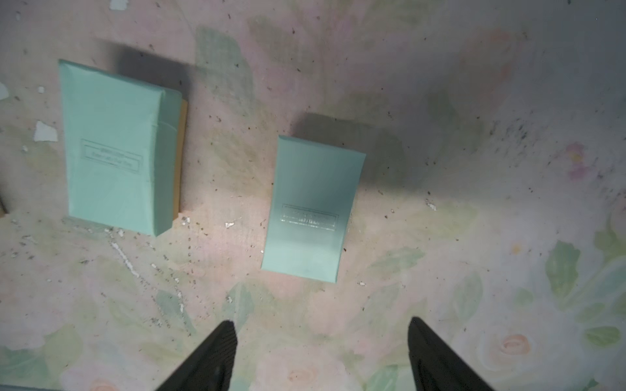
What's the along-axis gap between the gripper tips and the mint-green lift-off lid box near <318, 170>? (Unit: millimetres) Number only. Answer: 61
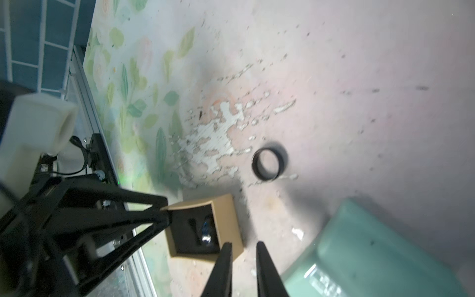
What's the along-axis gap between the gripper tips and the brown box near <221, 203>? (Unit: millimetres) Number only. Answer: 41
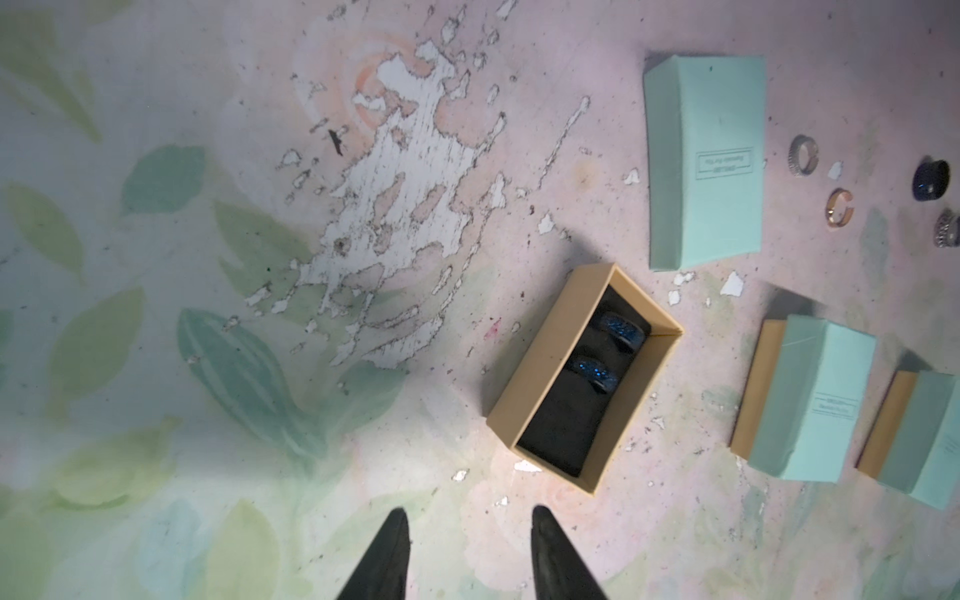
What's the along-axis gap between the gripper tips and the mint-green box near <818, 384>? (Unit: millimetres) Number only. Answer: 73
